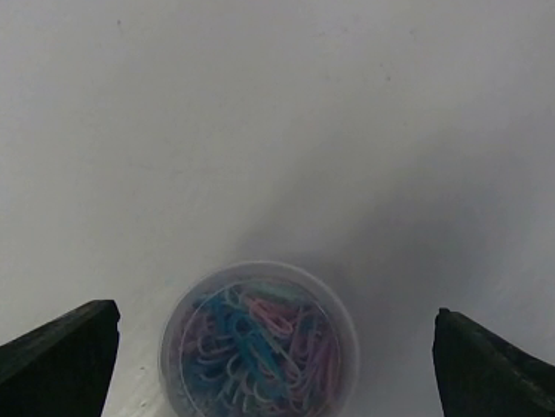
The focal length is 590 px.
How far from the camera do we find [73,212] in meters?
0.231

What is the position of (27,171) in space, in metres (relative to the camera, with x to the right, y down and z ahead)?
(-0.099, -0.014, 0.235)

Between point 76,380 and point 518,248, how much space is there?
0.567ft

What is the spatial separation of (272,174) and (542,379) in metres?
0.153

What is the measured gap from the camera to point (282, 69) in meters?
0.243

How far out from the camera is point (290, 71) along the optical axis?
24.3 cm

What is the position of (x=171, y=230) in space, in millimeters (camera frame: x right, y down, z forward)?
(-41, 9, 229)

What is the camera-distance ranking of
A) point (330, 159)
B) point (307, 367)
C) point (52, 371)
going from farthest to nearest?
point (330, 159)
point (307, 367)
point (52, 371)

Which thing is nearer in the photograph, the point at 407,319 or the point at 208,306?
the point at 208,306

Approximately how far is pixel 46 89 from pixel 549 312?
0.718ft

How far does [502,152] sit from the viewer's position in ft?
0.768

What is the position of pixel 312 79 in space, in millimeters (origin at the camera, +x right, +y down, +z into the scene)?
(14, -52, 242)

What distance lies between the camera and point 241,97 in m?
0.241

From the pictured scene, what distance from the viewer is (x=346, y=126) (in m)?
0.237

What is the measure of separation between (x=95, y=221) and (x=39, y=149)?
1.50 inches

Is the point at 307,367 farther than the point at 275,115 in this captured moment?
No

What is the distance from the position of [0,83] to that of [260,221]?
0.396ft

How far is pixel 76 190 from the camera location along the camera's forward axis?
0.765 ft

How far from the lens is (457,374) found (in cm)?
12.3

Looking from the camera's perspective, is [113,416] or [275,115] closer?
[113,416]

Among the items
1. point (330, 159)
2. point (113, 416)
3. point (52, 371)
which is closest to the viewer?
point (52, 371)

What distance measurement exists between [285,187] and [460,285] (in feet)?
0.256

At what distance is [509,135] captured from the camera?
23.6cm
